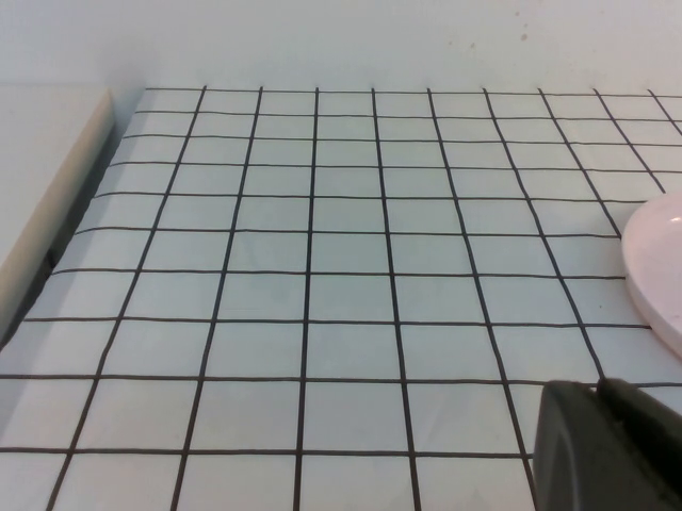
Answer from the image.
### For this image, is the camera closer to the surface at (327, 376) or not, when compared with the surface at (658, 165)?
yep

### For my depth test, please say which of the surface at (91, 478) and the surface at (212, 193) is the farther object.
the surface at (212, 193)

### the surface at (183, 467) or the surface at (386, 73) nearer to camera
the surface at (183, 467)

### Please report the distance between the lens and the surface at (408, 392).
approximately 13.2 in

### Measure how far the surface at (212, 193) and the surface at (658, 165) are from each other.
approximately 14.0 in

